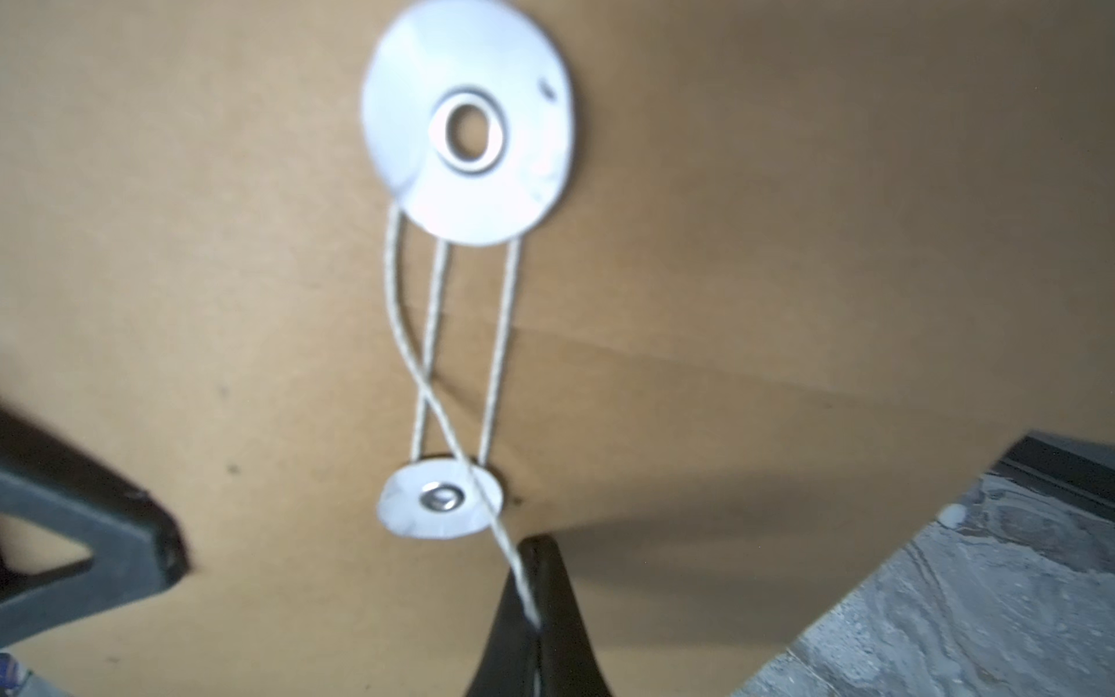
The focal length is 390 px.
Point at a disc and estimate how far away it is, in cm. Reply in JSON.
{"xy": [462, 54], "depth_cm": 4.8}
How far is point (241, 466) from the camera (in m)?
0.077
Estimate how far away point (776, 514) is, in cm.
9.0
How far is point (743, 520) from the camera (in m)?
0.092
